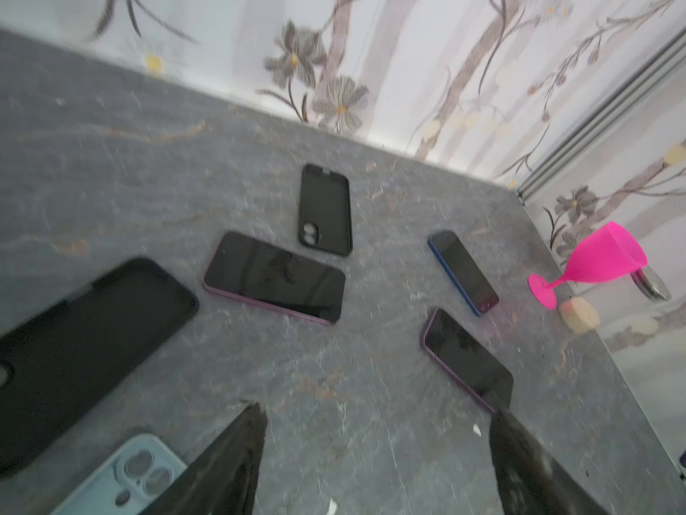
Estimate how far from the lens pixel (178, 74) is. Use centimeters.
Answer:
47.1cm
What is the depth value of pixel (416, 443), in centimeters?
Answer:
30.0cm
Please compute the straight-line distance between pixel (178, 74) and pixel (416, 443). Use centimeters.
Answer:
58.1cm
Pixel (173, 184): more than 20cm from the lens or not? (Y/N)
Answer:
Y
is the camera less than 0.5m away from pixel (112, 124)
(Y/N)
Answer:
Y
